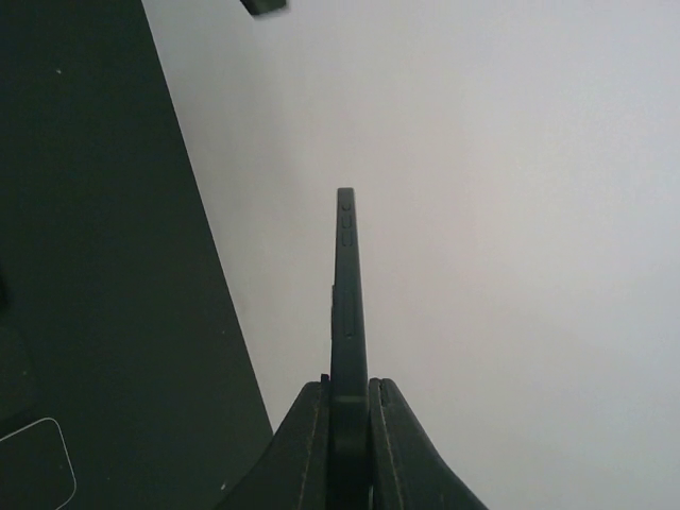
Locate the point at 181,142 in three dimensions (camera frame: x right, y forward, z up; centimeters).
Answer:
(-22.6, 60.6, 16.6)

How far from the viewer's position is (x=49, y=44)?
42.9 centimetres

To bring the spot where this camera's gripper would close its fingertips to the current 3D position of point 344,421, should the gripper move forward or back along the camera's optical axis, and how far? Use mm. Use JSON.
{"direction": "back", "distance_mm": 19}

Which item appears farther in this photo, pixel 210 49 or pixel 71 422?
pixel 210 49

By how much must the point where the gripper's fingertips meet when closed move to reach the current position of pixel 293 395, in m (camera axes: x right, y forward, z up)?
(-0.067, 0.536, -0.179)

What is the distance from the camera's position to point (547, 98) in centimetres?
47.2

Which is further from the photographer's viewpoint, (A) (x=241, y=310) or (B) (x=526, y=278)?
(A) (x=241, y=310)

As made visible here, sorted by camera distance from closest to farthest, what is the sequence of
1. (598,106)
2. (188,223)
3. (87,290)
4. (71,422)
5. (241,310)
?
(71,422) < (87,290) < (598,106) < (188,223) < (241,310)

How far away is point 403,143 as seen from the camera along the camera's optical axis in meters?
0.529

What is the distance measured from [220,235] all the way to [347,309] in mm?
549

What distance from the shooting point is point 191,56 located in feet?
1.947

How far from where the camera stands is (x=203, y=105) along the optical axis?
0.600 metres

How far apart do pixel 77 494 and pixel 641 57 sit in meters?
0.689

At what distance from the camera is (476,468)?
1.864 feet

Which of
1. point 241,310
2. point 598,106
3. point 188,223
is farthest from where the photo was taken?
point 241,310

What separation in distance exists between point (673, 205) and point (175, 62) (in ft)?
2.171

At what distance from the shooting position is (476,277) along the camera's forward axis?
0.529 m

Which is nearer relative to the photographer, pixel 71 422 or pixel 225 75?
pixel 71 422

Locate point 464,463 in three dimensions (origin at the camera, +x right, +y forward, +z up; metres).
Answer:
(0.179, 0.572, -0.288)

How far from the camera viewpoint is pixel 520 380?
53.3cm

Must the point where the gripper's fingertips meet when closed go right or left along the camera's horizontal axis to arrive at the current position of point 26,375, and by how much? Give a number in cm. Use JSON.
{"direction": "left", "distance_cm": 25.1}

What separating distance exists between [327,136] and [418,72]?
0.138m

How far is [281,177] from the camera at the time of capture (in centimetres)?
58.3

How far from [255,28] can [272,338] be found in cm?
43.8

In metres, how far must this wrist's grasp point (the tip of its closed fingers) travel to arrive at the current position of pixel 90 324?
0.388

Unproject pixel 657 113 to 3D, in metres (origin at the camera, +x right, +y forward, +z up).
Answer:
(0.344, 0.440, 0.153)

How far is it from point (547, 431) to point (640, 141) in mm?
367
